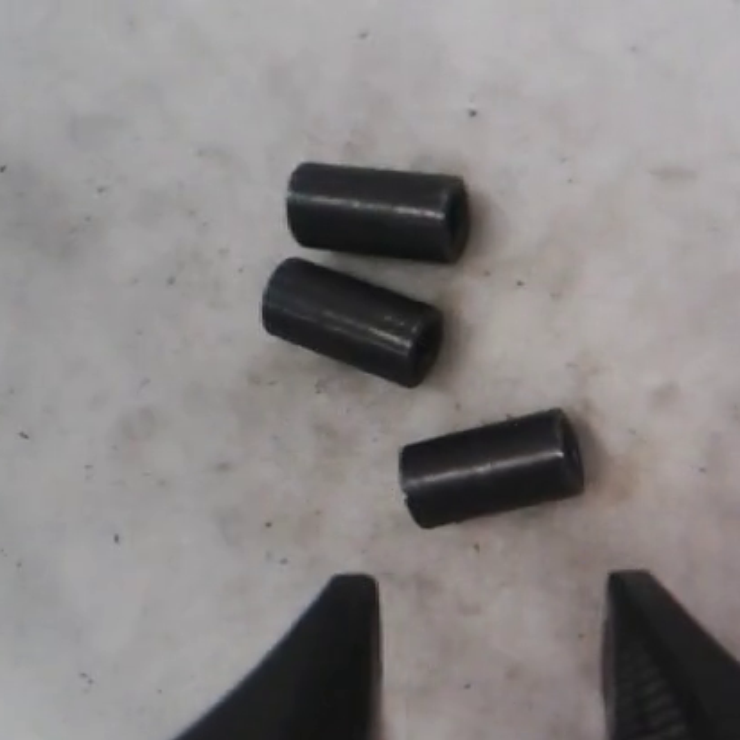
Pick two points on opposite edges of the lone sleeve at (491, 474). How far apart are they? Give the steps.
Real size ≈ 1.7 cm
Opposite edges: (480, 426), (501, 513)
Size in the image = √((501 - 480)² + (513 - 426)²) = 89 px
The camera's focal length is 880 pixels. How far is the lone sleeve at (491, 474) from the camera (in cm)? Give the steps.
Distance from the camera = focal length × real size / size in the image = 880 × 1.7 / 89 = 16.8 cm
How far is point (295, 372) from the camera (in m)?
0.194
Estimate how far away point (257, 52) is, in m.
0.193
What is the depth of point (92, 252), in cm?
20.5
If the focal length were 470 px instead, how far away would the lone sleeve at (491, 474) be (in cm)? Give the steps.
Distance from the camera = focal length × real size / size in the image = 470 × 1.7 / 89 = 9.0 cm
